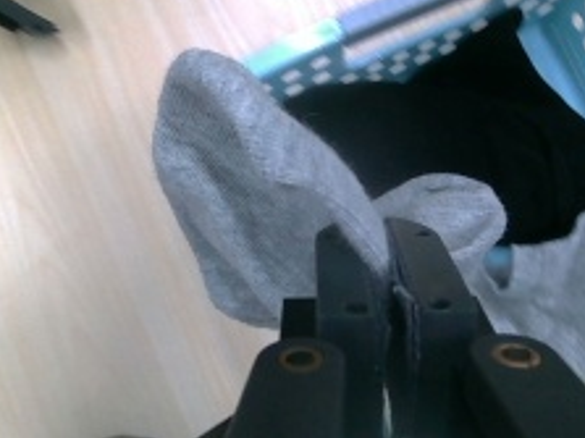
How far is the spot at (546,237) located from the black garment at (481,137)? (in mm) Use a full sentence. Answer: The estimated distance from the black garment at (481,137) to the spot at (546,237) is 65 millimetres.
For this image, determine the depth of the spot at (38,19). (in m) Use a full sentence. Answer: The camera is separated from the spot at (38,19) by 0.329 metres.
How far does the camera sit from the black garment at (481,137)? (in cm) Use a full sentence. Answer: The camera is separated from the black garment at (481,137) by 31.1 centimetres.
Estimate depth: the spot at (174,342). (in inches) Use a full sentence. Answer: In this image, the depth of the spot at (174,342) is roughly 12.9 inches.
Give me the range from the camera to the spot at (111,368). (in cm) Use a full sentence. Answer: The spot at (111,368) sits 32.7 centimetres from the camera.
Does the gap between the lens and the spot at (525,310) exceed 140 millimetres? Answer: Yes
